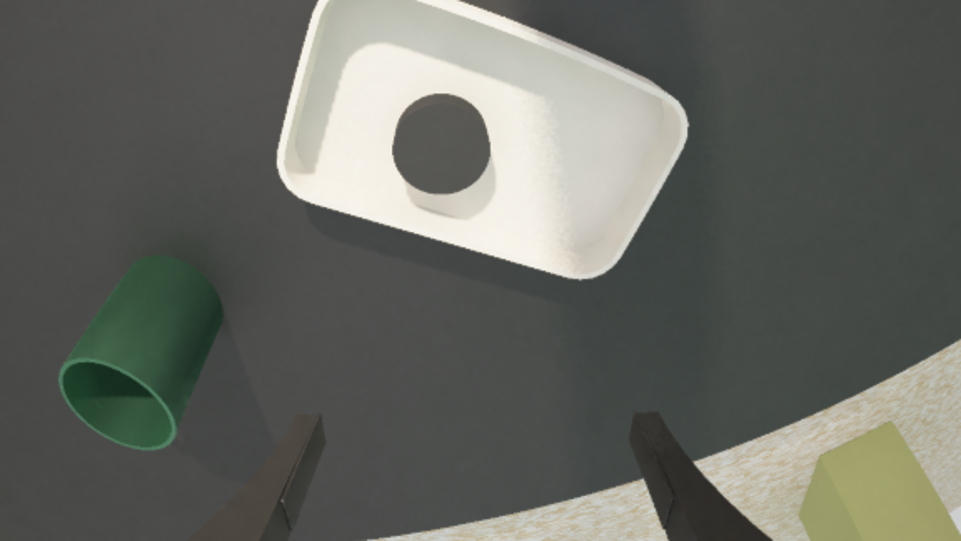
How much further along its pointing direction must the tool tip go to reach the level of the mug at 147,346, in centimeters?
Roughly 15.1 centimeters ahead of the tips.

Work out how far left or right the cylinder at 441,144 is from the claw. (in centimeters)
Looks like 1.9 centimeters left.

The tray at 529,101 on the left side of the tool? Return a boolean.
False

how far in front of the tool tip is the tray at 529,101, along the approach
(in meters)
Roughly 0.216 meters ahead of the tips.

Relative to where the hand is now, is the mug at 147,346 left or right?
Left.

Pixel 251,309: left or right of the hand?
Confirmed: left.

